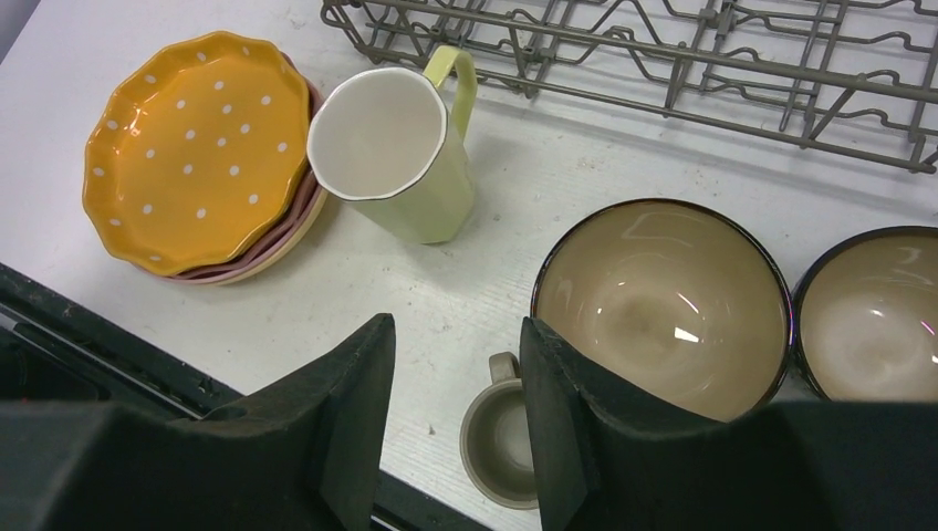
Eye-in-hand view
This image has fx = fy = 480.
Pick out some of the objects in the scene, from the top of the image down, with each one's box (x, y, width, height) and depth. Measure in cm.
- metal dish rack: [321, 0, 617, 174], 36.3 cm
- yellow polka dot plate: [83, 32, 227, 243], 37.2 cm
- light green mug: [308, 46, 169, 197], 29.7 cm
- pink plate: [170, 170, 149, 110], 34.7 cm
- beige plate: [215, 188, 115, 97], 36.1 cm
- brown glass bowl: [531, 199, 261, 222], 29.5 cm
- brown glass bowl: [795, 227, 143, 175], 27.1 cm
- gray mug: [460, 352, 78, 158], 29.8 cm

